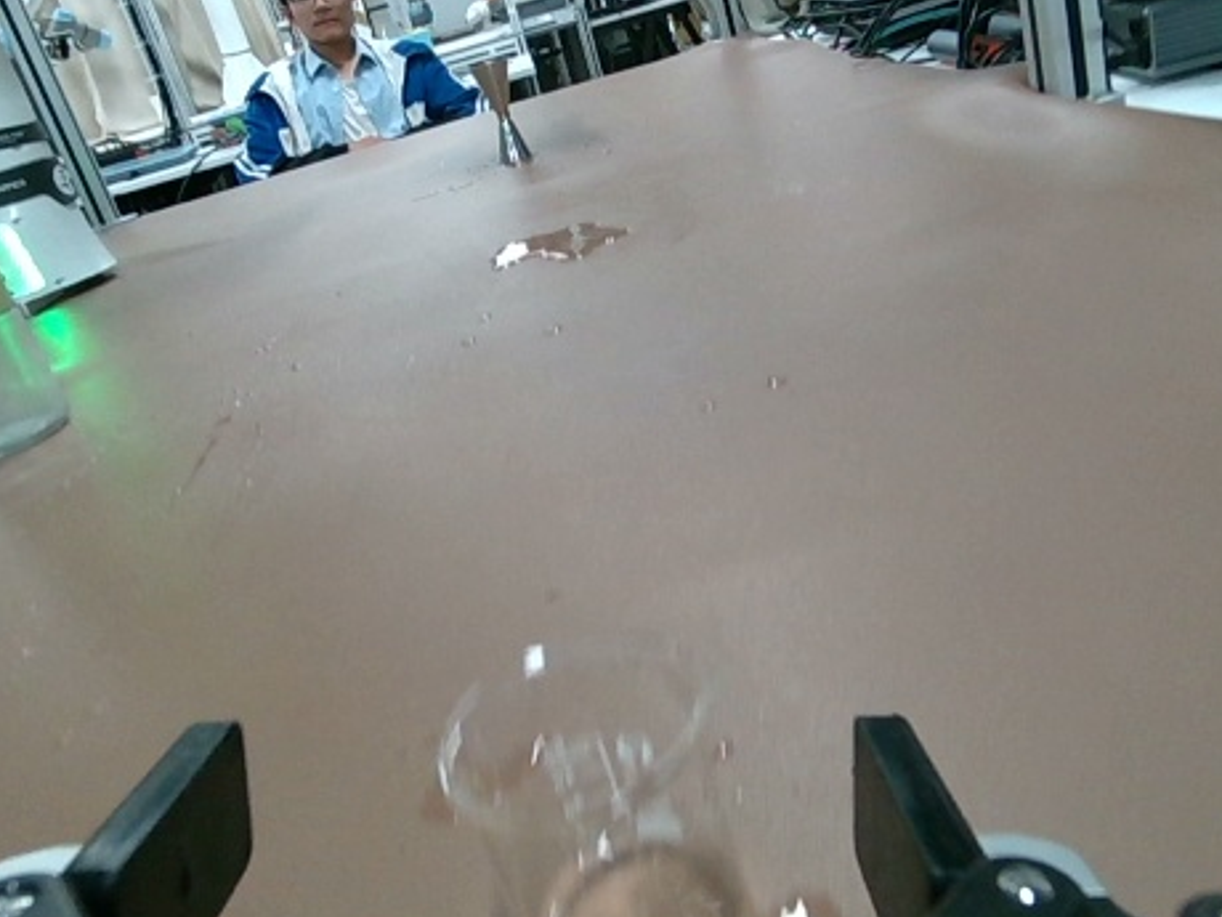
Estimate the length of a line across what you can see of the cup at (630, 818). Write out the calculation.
Actual size ≈ 5.8 cm
Edge pixels: (487, 848), (721, 800)
Size in the image = √((721 - 487)² + (848 - 800)²) = 239 px
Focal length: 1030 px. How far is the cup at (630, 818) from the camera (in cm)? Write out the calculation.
Distance from the camera = focal length · actual size / size in the image = 1030 · 5.8 / 239 = 25.0 cm
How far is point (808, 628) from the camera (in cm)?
28.8
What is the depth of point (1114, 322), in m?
0.41
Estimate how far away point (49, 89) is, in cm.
172.0
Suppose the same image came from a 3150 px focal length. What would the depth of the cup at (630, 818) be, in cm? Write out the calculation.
Distance from the camera = focal length · actual size / size in the image = 3150 · 5.8 / 239 = 76.4 cm
